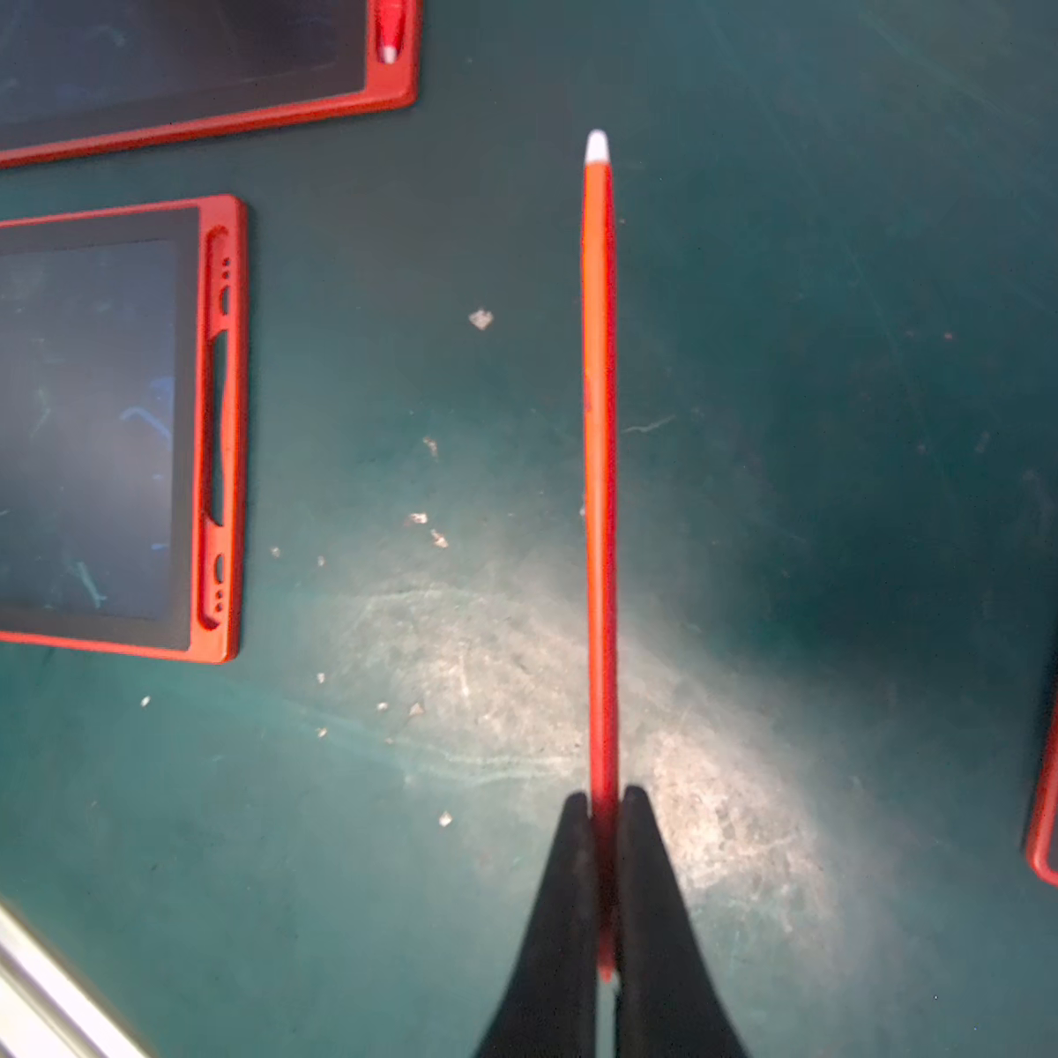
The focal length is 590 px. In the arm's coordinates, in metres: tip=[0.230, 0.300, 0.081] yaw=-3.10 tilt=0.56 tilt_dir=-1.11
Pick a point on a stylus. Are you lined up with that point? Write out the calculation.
Stylus: pixel (595, 211)
Where the gripper would land: (659, 705)
Gap right in the image ≈ 0.001 m
Gap up in the image ≈ 0.091 m
Image right, in the arm's axes = (cos(yaw), sin(yaw)) = (cos(-3.10), sin(-3.10)) = (-0.999, -0.042)
Image up, in the arm's axes = (-sin(yaw), cos(yaw)) = (0.042, -0.999)
Move = gap right * image right + gap up * image up = 0.001 * (-0.999, -0.042) + 0.091 * (0.042, -0.999) = (0.003, -0.091) m
Goal = tip + move = (0.230, 0.300) + (0.003, -0.091) = (0.233, 0.209) m
Length of the move = sqrt(0.003^2 + (-0.091)^2) = 0.091 m
Lined up (within 0.02 m)? 0.091 >= 0.02, so no
